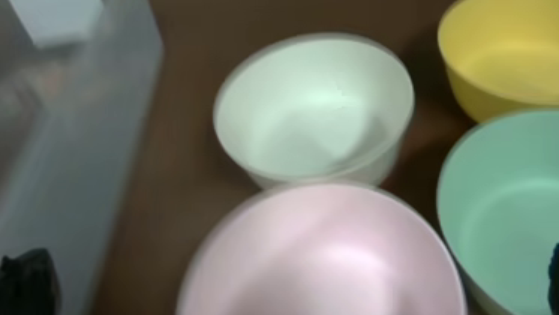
> Which way to the pink bowl @ [321, 288] from the tool tip, left or right?
From what I can see, right.
> vertical offset of the pink bowl @ [321, 288] from the tool axis in the tool frame? Measure in inches.
Looks like 4.8 inches down.
> How close are the fingertips to the container @ [547, 47], distance-wise? Measure in inches.
My estimate: 12.6 inches.
> fingertips to the pink bowl @ [321, 288], forward component along the gripper's axis only? Measure in inches.
4.5 inches from the fingertips.
